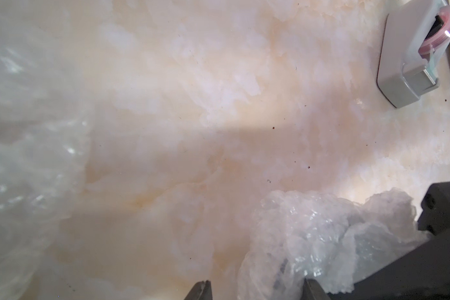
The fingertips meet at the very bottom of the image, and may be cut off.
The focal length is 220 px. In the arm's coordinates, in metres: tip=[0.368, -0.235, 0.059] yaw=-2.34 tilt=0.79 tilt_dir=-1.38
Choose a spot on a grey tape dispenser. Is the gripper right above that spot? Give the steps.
Grey tape dispenser: pixel (411, 51)
Where the gripper would land: (253, 296)
Error right in the image ~ 0.201 m
Error up in the image ~ 0.191 m
Image right, in the arm's axes = (cos(yaw), sin(yaw)) = (cos(-2.34), sin(-2.34)) = (-0.696, -0.718)
Image up, in the arm's axes = (-sin(yaw), cos(yaw)) = (0.718, -0.696)
Move = error right * image right + error up * image up = 0.201 * (-0.696, -0.718) + 0.191 * (0.718, -0.696) = (-0.003, -0.277) m
Target = tip + move = (0.368, -0.235) + (-0.003, -0.277) = (0.365, -0.512) m
Distance to move = sqrt((-0.003)**2 + (-0.277)**2) = 0.277 m
Lined up (within 0.02 m)? 0.277 >= 0.02, so no
